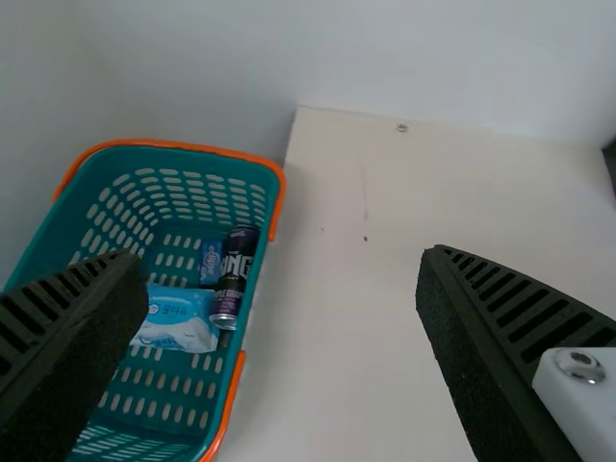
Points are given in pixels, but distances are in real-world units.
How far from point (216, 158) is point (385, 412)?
0.371 m

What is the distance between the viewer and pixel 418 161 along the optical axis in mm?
558

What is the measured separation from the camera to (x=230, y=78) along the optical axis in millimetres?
574

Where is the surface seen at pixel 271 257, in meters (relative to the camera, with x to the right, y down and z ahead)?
(-0.046, 0.042, 0.482)

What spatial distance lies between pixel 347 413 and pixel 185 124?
1.778 feet

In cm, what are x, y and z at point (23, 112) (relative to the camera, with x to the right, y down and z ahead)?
(-35.7, -14.1, 46.6)

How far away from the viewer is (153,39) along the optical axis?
53.3cm

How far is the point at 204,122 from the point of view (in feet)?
2.181

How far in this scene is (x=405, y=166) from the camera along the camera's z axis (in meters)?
0.553

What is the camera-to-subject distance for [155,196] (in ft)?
1.925

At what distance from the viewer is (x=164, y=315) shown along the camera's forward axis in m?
0.531

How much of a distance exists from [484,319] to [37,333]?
98 millimetres

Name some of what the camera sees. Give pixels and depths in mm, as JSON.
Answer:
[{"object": "dark can", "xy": [234, 274], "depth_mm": 548}, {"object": "pale wall", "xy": [385, 58], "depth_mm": 510}, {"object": "basket", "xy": [64, 245], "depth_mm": 448}]

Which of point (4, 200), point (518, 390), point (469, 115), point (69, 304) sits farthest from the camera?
point (469, 115)

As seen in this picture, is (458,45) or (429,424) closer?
(429,424)

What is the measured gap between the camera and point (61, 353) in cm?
7.3

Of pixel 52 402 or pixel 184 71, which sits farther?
pixel 184 71

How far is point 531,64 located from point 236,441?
575 mm
